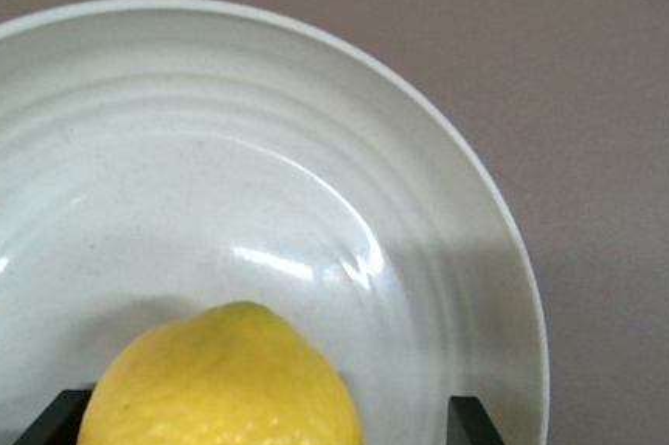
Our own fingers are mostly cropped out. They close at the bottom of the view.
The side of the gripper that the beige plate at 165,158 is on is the left.
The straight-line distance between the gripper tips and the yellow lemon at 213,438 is 2.3 in.
